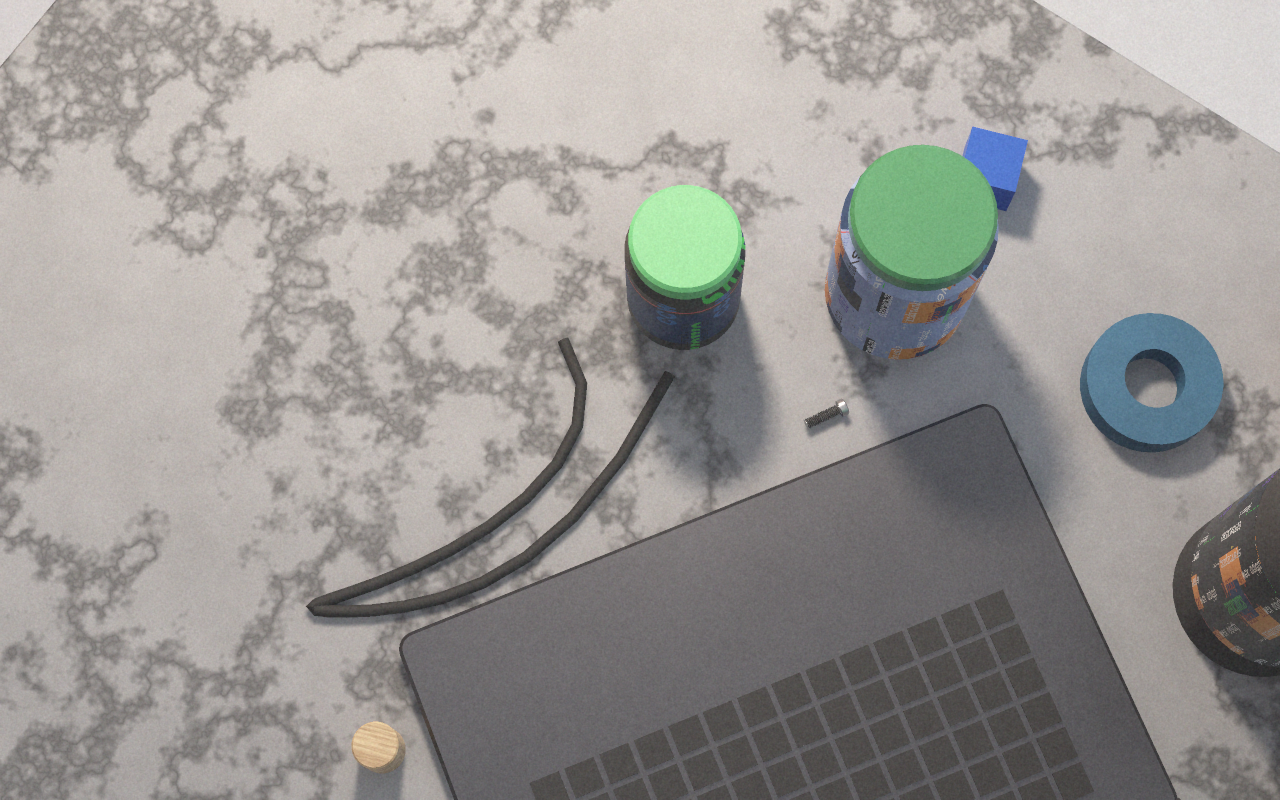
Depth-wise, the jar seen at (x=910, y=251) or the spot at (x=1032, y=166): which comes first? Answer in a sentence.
The jar seen at (x=910, y=251) is closer.

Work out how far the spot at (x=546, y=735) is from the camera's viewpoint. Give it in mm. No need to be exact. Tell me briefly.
1045 millimetres or so.

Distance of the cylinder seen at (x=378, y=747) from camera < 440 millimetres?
No

